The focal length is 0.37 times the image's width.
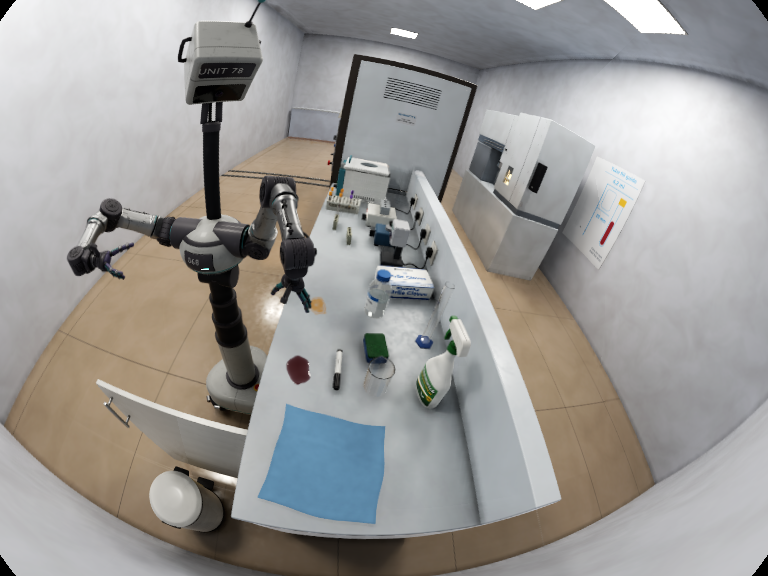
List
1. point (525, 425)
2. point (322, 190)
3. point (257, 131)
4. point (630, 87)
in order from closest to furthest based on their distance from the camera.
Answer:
point (525, 425) < point (630, 87) < point (322, 190) < point (257, 131)

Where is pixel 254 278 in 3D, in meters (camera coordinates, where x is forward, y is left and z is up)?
(2.322, 1.149, 0.084)

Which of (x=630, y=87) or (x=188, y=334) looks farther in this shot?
(x=630, y=87)

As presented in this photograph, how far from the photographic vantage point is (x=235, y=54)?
0.433 m

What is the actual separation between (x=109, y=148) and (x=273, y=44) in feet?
15.643

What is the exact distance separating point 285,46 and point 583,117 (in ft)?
21.581

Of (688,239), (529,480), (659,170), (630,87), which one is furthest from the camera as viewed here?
(630,87)

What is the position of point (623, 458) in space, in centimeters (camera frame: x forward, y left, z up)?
(147.1, -205.6, -146.3)

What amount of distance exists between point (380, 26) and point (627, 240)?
20.721 ft

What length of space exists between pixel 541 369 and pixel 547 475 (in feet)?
6.936

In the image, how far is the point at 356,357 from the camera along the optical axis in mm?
830

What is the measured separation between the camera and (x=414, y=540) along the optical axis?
1027mm

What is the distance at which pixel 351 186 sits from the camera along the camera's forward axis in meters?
1.698

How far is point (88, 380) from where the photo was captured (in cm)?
109.1

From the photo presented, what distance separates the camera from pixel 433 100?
163.0cm

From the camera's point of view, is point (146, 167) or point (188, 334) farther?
point (146, 167)

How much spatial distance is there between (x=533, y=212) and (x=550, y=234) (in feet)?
1.395

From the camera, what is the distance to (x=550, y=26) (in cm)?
204.0

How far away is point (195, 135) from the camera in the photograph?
2.951 m

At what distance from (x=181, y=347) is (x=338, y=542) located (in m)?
1.581

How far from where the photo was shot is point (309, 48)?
5879 mm

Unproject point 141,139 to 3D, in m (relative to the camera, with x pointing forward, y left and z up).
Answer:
(1.911, 2.588, 1.585)

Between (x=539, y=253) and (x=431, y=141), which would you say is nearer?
(x=431, y=141)
